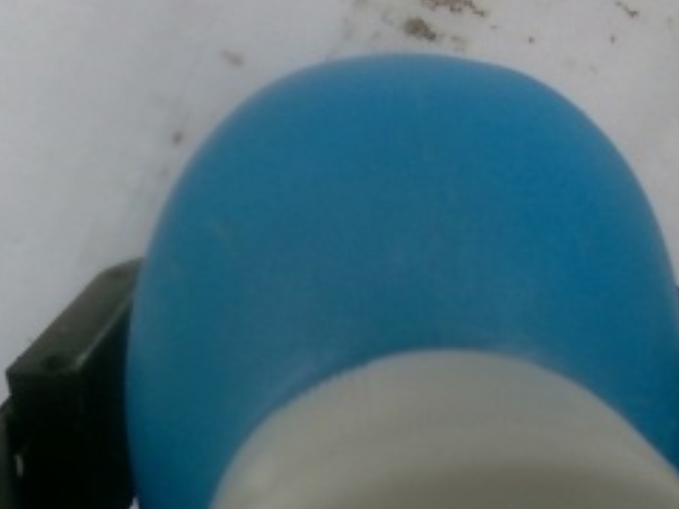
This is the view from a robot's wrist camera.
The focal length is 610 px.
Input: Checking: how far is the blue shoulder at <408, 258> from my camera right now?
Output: 6.9 cm
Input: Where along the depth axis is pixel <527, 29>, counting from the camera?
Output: 20.2 cm
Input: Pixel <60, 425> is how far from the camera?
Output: 7.4 cm
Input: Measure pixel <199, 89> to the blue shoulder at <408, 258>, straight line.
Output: 15.5 cm
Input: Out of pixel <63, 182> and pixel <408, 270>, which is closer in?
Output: pixel <408, 270>
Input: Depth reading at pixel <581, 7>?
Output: 20.1 cm
